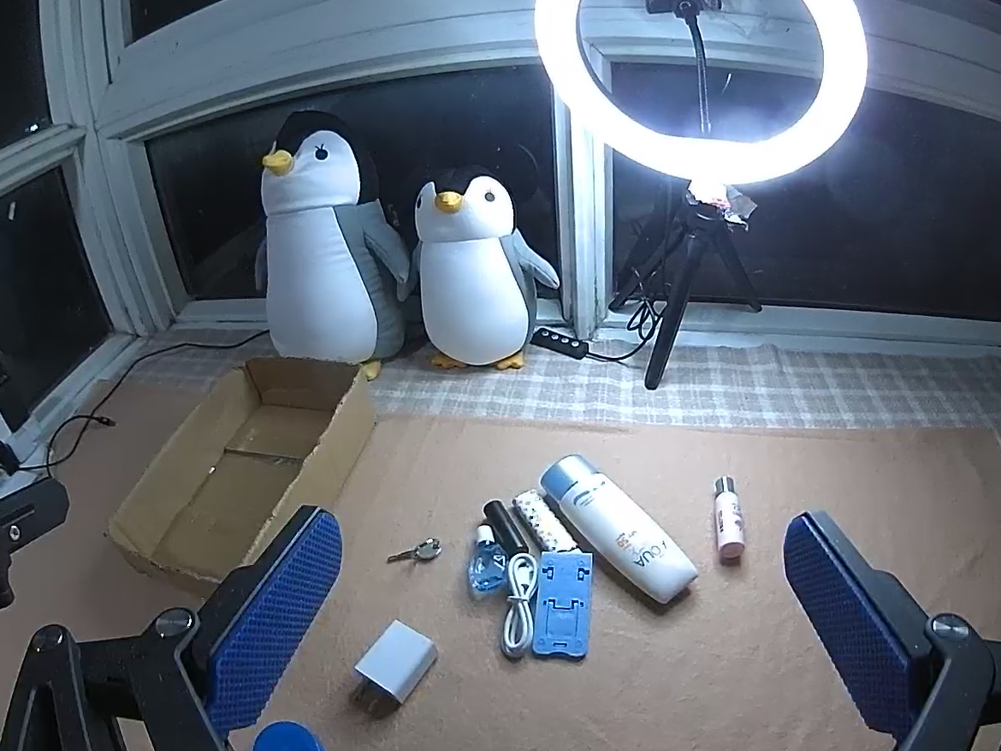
Q1. Planning a pinch grasp on the white bottle @ (622, 530): how wide is it? Use a full sentence.
A1. The white bottle @ (622, 530) is approximately 46 millimeters in width.

Q2. Which of the small pink bottle @ (729, 521) and the white charger is at the front, depth-wise? Use a full sentence.
A2. Of the small pink bottle @ (729, 521) and the white charger, nearest the camera position is the white charger.

Q3. I'm wondering how far the tripod @ (699, 38) is from the empty cardboard box @ (156, 525). Use a full sentence.
A3. A straight line from the empty cardboard box to the tripod would be 647 millimeters long.

Q4. Camera-to-white bottle @ (622, 530) range? Use a full sentence.
A4. The picture puts the white bottle @ (622, 530) at a depth of 369 millimeters.

Q5. How far does the blue phone stand lie from the point of view of this shot? Use a full sentence.
A5. The picture puts the blue phone stand at a depth of 334 millimeters.

